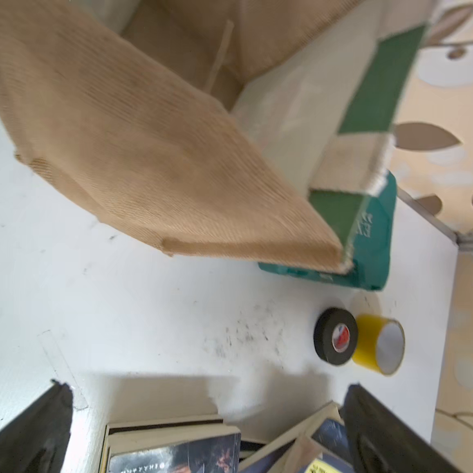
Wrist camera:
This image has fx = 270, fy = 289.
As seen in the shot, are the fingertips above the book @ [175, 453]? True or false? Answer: True.
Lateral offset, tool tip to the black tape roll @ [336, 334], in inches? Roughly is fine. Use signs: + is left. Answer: -8
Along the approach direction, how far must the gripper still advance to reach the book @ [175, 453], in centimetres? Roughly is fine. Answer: 9
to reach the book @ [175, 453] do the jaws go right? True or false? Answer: False.
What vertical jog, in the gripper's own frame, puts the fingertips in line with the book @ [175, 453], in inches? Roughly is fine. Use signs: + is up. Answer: -8
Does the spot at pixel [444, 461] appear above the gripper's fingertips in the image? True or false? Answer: False.
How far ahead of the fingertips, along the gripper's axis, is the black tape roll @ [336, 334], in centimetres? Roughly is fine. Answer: 27
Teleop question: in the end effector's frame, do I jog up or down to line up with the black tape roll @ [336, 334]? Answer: down
